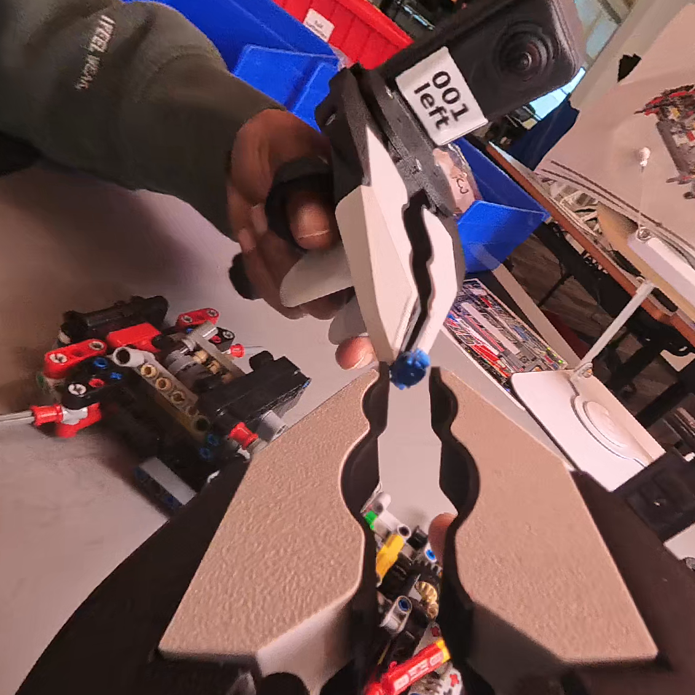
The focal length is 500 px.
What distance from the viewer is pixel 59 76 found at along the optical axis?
28.7cm

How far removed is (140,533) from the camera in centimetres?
19.0

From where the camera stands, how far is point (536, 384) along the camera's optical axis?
1.569 ft

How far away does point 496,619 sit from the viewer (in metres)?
0.061

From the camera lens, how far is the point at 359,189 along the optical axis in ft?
0.595

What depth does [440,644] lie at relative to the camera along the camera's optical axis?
159 millimetres

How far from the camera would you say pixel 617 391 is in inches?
75.79

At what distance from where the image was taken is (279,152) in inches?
9.47

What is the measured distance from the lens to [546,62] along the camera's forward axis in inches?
8.66

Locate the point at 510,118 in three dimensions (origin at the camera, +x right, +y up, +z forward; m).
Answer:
(1.342, 1.746, 4.028)
